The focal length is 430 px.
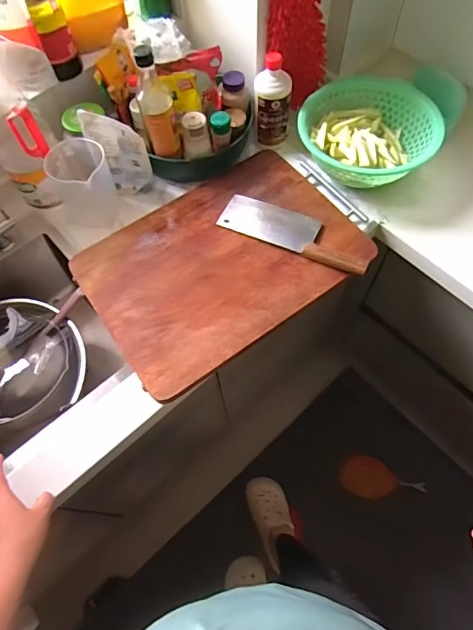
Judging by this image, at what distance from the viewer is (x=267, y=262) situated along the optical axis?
78.8 cm

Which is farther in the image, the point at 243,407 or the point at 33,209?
the point at 243,407

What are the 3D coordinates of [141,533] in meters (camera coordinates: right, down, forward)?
(-0.294, 0.680, 1.330)

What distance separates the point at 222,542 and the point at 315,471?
0.368 metres

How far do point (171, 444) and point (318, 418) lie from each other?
0.493 m

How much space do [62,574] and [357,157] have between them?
1.192 meters

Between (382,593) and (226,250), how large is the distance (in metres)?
1.129

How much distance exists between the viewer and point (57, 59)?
791mm

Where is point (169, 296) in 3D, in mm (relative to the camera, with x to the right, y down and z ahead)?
(-120, -33, 763)

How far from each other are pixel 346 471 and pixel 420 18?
4.217 ft

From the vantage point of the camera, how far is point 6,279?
0.881 m

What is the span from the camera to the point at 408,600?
3.990 feet

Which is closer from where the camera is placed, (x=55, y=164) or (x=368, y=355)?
(x=55, y=164)

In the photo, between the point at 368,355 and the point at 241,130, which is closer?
the point at 241,130

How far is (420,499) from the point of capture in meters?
1.281

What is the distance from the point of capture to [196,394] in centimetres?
133.2

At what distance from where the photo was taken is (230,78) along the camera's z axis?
2.764 ft

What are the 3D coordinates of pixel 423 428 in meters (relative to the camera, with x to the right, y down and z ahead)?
(0.573, 0.349, 1.306)

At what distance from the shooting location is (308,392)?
1430mm

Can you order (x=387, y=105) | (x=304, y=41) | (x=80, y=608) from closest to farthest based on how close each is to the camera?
(x=304, y=41) < (x=387, y=105) < (x=80, y=608)

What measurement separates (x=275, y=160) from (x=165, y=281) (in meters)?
0.350

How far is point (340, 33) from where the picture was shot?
913 mm

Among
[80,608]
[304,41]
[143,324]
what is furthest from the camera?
[80,608]
